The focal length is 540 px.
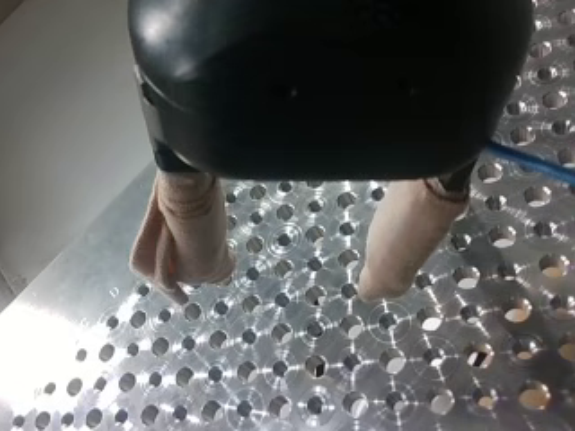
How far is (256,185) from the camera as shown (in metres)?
0.258

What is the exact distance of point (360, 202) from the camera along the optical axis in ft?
0.760

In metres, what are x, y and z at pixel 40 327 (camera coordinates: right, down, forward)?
(-0.122, 0.055, 0.265)

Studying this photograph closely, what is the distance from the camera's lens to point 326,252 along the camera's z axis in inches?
8.88

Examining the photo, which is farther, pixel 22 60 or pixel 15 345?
pixel 22 60

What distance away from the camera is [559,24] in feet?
0.780

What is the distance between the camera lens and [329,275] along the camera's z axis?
0.219m

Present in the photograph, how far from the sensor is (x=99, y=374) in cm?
23.8

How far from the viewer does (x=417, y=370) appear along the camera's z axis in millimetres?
188

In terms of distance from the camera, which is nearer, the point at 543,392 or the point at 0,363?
the point at 543,392

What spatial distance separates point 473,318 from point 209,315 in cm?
10.6

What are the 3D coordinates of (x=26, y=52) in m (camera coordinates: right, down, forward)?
(-0.895, -0.556, 1.864)

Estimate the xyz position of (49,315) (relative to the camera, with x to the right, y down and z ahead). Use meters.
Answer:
(-0.118, 0.050, 0.267)

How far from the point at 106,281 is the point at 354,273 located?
0.410 feet

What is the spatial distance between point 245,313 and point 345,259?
0.155 feet

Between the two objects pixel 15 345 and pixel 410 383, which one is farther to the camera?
pixel 15 345

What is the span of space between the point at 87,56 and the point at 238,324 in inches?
66.22

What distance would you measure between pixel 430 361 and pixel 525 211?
2.56 inches

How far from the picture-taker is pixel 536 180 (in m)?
0.206

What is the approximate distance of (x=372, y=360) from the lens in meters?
0.196

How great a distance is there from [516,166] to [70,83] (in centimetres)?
166.4

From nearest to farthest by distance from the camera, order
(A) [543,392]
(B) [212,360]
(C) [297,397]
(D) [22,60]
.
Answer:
1. (A) [543,392]
2. (C) [297,397]
3. (B) [212,360]
4. (D) [22,60]

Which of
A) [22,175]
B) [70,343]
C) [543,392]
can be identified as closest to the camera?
[543,392]
